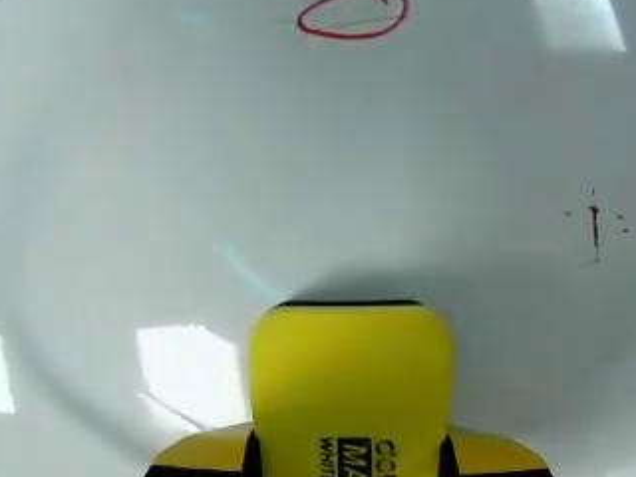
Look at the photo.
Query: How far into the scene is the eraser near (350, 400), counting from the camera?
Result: About 88 mm from the camera.
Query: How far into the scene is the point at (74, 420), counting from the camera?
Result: About 132 mm from the camera.
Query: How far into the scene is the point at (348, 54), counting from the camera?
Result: About 128 mm from the camera.
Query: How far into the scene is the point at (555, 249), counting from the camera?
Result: About 115 mm from the camera.
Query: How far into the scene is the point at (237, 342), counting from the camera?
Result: About 126 mm from the camera.
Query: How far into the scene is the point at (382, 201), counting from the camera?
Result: About 123 mm from the camera.
